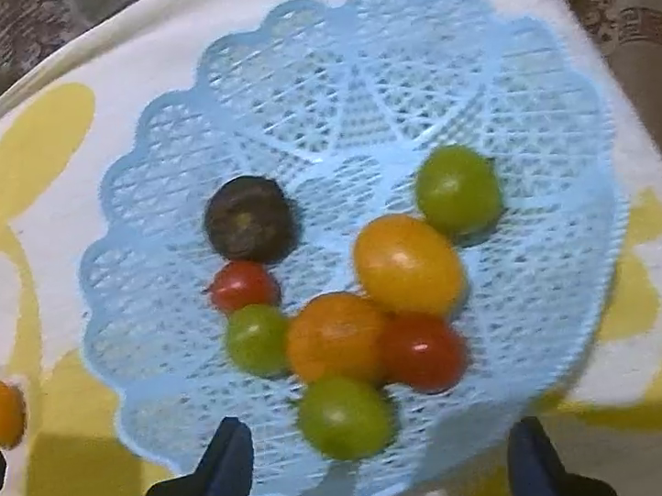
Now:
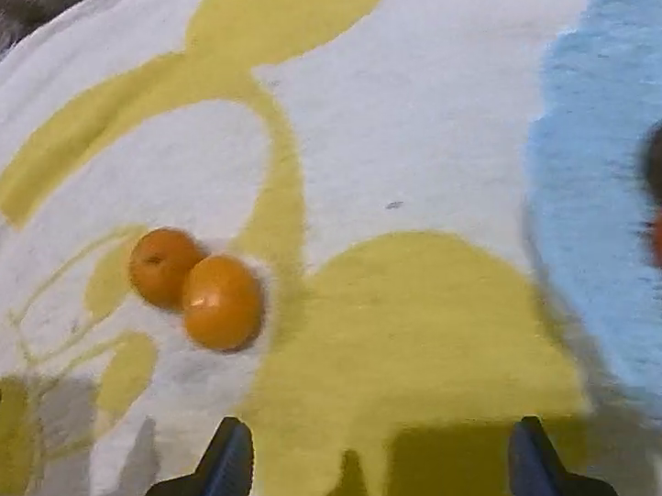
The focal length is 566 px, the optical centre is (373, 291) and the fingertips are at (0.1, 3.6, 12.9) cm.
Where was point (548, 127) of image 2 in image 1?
[111, 241]
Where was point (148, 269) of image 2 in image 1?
out of view
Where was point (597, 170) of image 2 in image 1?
[166, 257]
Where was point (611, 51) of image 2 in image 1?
[172, 150]
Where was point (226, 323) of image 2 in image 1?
out of view
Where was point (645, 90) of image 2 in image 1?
[217, 167]
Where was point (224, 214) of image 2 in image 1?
out of view
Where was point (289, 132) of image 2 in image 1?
[29, 270]
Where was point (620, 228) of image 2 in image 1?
[194, 298]
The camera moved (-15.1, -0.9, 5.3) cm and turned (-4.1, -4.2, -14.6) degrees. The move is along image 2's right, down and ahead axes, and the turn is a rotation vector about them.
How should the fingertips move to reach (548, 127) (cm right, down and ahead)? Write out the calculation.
In image 1: (111, 241)
Lens distortion: too large to triangulate
Depth by eye ≈ 18.4 cm
Right of the camera ≈ 6.1 cm
Down from the camera ≈ -5.7 cm
Offset = (right, down, depth) - fingertips = (6.1, -5.7, 18.4) - (0.1, 3.6, 12.9) = (6.0, -9.3, 5.5) cm
Would closing now pinch that exact spot? no
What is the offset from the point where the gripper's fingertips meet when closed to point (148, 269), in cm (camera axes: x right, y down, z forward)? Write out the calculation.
In image 1: out of view, so can't triangulate
Depth by eye ≈ 25.3 cm
Right of the camera ≈ -10.7 cm
Down from the camera ≈ -1.0 cm
Offset = (right, down, depth) - fingertips = (-10.7, -1.0, 25.3) - (0.1, 3.6, 12.9) = (-10.8, -4.6, 12.4) cm
Would closing now pinch that exact spot? no
